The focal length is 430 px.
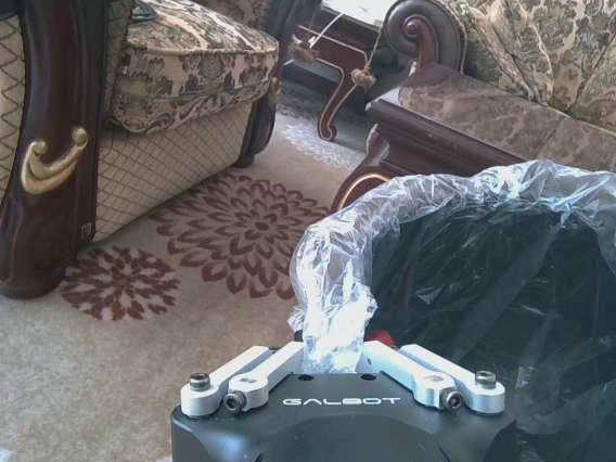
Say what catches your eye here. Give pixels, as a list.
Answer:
- bin (500, 289)

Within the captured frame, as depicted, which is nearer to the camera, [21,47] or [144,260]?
[21,47]

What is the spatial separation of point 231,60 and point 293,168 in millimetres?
694

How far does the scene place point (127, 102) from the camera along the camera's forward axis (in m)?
0.691

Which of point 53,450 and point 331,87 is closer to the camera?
point 53,450

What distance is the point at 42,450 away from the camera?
1.786 feet

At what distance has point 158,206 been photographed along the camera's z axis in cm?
107.5

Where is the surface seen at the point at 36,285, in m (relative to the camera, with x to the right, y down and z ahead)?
(-0.457, 0.093, 0.709)

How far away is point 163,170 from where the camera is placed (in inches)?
36.86

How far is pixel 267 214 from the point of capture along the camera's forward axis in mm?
1220

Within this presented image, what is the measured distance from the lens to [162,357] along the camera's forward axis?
0.722 m

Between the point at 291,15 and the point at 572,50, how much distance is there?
1405mm

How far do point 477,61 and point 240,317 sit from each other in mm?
1321

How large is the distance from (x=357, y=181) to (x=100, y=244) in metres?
0.585

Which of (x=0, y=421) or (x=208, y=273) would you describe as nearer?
(x=0, y=421)

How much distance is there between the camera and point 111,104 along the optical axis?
2.247ft

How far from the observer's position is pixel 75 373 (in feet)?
2.116

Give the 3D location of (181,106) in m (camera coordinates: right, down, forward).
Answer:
(-0.228, -0.224, 0.774)
